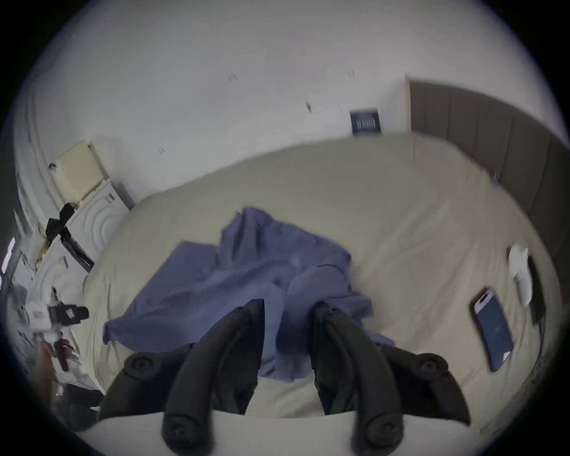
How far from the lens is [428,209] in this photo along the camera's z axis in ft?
0.92

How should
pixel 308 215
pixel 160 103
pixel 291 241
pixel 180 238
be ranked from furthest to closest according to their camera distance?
pixel 160 103 > pixel 180 238 > pixel 308 215 > pixel 291 241

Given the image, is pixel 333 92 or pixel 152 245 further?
pixel 333 92

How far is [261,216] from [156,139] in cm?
104.9

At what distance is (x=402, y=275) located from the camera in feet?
0.72

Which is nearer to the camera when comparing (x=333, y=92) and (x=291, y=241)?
(x=291, y=241)

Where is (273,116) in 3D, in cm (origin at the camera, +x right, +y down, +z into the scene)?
(-6.3, -59.6, 77.1)

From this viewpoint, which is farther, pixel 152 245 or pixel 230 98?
pixel 230 98

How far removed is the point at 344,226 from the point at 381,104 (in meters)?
0.89

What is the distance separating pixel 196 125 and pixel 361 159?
2.925 ft

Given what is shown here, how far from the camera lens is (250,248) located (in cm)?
30.6

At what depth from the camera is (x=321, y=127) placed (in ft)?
2.66

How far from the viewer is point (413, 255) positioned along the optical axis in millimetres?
234

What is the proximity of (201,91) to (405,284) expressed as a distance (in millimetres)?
1130

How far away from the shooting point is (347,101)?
69.7 centimetres

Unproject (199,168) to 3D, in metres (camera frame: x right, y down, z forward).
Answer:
(-0.554, -0.387, 0.963)

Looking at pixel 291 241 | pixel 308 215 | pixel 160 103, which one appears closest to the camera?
pixel 291 241

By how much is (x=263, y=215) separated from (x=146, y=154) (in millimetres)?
1159

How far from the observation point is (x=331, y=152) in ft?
2.02

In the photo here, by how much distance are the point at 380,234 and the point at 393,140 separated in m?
0.58

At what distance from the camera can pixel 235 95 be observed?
0.68 m

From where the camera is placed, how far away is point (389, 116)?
71.8cm

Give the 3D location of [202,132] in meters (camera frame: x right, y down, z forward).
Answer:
(-0.481, -0.561, 0.806)
